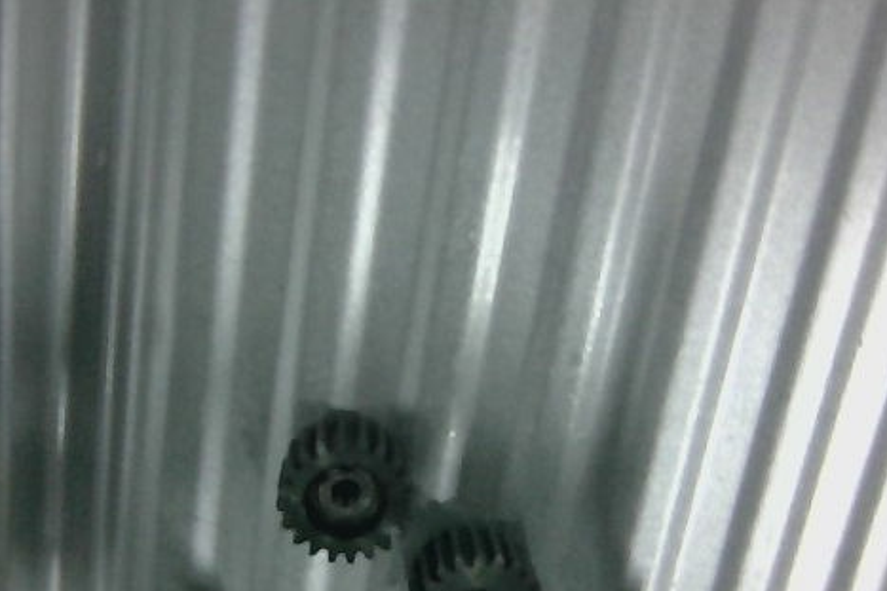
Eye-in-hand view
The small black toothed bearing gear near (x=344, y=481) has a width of 2 cm.
